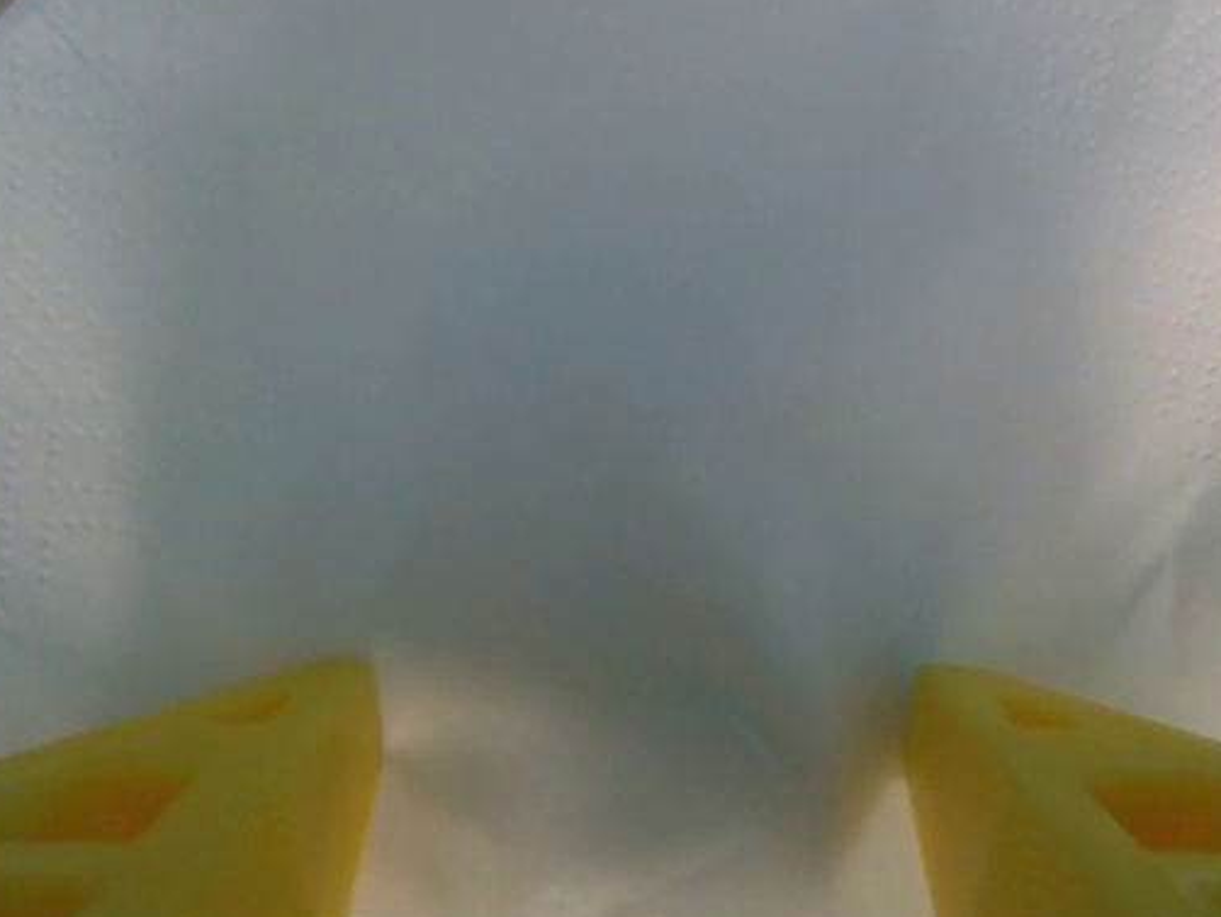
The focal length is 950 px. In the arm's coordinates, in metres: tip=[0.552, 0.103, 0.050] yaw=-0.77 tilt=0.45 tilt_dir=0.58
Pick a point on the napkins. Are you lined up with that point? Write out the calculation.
Napkins: at (628, 246)
Where the gripper would land: (640, 711)
Error right in the picture ~ -0.001 m
Error up in the picture ~ 0.045 m
Picture right, in the arm's axes = (cos(yaw), sin(yaw)) = (cos(-0.77), sin(-0.77)) = (0.718, -0.696)
Picture up, in the arm's axes = (-sin(yaw), cos(yaw)) = (0.696, 0.718)
Move = error right * picture right + error up * picture up = -0.001 * (0.718, -0.696) + 0.045 * (0.696, 0.718) = (0.031, 0.033) m
Goal = tip + move = (0.552, 0.103) + (0.031, 0.033) = (0.583, 0.136) m
Length of the move = sqrt(0.031**2 + 0.033**2) = 0.045 m
Lined up (within 0.02 m)? 0.045 >= 0.02, so no
